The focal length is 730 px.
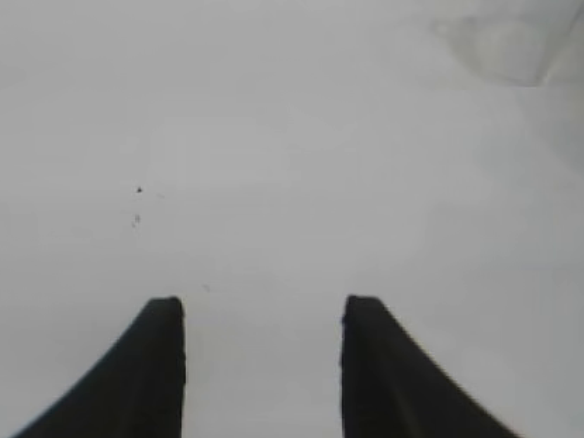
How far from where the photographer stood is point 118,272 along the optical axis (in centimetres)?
38.9

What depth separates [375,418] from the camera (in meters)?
0.098

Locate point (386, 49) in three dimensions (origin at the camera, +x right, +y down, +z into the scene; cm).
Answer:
(6.2, -11.2, 47.9)

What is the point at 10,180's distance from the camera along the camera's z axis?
0.422 metres

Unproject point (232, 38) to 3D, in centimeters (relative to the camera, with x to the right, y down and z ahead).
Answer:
(-4.0, -12.2, 48.6)

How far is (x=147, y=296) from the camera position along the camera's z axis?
1.256 feet

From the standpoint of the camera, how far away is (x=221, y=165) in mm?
427

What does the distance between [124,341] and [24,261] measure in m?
0.317

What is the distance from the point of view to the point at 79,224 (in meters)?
0.406

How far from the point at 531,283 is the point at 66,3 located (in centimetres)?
35.9

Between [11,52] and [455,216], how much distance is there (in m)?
0.308

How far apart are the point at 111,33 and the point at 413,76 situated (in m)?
0.205

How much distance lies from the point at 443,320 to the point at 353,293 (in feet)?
0.153

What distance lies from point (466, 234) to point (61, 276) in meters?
0.219

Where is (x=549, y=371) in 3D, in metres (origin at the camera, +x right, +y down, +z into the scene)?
(0.122, 0.072, 0.356)

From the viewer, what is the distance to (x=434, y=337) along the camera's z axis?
1.198 feet

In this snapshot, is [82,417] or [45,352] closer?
[82,417]

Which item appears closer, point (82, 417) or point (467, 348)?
point (82, 417)

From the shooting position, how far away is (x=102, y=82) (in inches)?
18.28

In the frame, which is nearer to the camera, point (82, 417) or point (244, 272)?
point (82, 417)

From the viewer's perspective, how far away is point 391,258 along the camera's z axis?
0.391 meters
